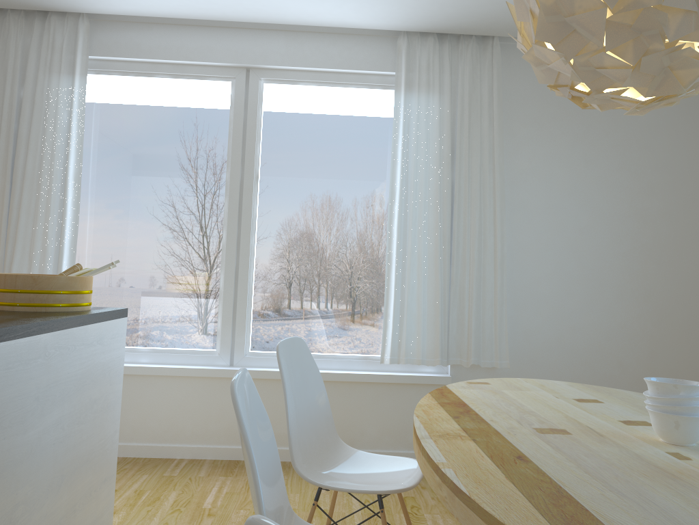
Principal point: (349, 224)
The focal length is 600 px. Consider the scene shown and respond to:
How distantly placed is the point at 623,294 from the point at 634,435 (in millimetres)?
2425

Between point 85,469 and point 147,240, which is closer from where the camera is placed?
point 85,469

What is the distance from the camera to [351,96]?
3993 mm

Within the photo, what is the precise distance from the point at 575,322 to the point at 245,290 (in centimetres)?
210

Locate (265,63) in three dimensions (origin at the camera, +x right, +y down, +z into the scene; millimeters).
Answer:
(-538, -1036, 3891)

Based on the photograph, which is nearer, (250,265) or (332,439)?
(332,439)

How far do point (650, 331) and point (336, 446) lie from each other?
2.53m

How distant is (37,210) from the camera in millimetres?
3649

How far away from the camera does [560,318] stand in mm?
3832

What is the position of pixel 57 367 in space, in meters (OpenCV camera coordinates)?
(-0.97, 0.48, 2.01)

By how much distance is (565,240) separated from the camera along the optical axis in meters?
3.88

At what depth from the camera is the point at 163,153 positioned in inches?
154

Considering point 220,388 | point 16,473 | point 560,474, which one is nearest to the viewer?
point 560,474

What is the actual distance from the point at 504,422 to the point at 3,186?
130 inches

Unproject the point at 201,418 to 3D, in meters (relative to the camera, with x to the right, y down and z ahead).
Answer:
(-0.90, 1.18, 3.68)

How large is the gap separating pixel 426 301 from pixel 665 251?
1608mm

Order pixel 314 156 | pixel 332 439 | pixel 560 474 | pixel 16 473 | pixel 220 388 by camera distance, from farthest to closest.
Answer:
pixel 314 156
pixel 220 388
pixel 332 439
pixel 16 473
pixel 560 474

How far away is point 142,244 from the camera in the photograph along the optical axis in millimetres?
3848

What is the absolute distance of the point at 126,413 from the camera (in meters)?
3.66

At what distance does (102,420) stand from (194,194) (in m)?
1.75

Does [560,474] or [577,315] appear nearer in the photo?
[560,474]

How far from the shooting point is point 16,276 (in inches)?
89.9

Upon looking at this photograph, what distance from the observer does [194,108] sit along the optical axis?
3.94 metres
